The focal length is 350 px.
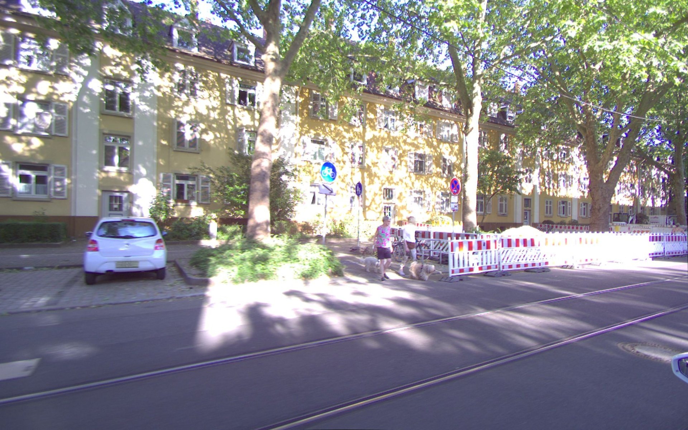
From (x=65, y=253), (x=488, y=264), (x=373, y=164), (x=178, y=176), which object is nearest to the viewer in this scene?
(x=488, y=264)

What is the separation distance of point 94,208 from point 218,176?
6.32m

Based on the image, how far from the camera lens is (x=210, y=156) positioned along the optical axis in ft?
68.5

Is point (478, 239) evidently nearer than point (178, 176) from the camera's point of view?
Yes

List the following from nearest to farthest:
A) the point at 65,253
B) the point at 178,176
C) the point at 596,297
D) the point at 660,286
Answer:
the point at 596,297 < the point at 660,286 < the point at 65,253 < the point at 178,176

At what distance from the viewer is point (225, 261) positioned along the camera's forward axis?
838 centimetres

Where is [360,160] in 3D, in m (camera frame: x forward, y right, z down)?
(25.60, 0.99, -3.98)

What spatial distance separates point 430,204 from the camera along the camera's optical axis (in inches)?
1157

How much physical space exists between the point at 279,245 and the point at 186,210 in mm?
12837

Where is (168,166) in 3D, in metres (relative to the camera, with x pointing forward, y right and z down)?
(19.73, -9.98, -2.76)

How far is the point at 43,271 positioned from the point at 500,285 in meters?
11.0

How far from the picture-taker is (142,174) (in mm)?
18933

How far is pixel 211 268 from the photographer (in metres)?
8.24

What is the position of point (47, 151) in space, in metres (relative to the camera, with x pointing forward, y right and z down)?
(17.00, -14.44, -3.06)

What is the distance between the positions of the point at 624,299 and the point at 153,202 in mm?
20414

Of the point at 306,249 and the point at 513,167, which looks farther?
the point at 513,167

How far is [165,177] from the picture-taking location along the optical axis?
19.6 metres

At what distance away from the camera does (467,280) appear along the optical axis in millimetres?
8890

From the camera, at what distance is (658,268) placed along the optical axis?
1113 cm

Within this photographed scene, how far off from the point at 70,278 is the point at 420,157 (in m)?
25.1

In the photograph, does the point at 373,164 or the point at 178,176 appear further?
the point at 373,164

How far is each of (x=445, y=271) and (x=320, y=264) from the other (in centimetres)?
367

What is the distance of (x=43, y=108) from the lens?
1711cm
